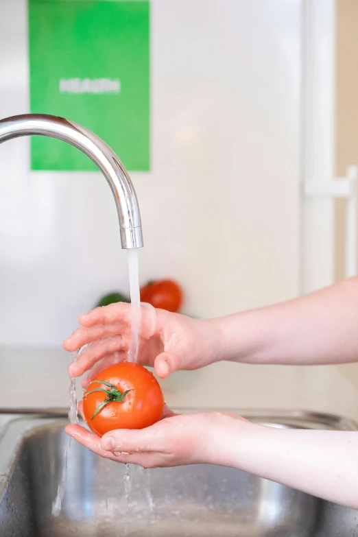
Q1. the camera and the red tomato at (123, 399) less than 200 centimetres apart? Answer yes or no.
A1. yes

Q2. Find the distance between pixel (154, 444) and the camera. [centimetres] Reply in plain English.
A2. It's 85.6 centimetres away.

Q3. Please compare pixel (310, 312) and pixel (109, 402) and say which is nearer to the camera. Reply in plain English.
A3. Pixel (109, 402) is closer.

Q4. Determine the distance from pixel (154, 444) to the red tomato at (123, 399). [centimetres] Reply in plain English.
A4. Around 7.7 centimetres, point to point.

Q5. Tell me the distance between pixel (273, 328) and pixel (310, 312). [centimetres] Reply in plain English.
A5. It's about 4.6 centimetres.

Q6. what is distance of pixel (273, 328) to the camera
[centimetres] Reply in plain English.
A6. It's about 106.7 centimetres away.

